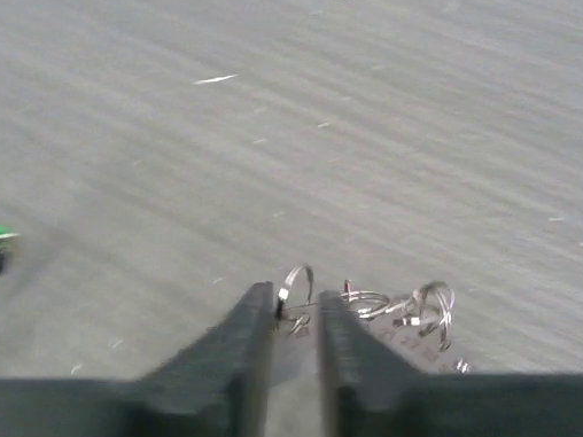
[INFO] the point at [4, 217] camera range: 298 millimetres
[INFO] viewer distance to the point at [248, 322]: 111 millimetres
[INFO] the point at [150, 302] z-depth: 271 millimetres
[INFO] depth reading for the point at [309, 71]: 346 millimetres
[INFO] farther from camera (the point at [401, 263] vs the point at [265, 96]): the point at [265, 96]
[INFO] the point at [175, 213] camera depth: 296 millimetres
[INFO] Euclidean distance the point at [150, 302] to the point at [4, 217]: 108 millimetres
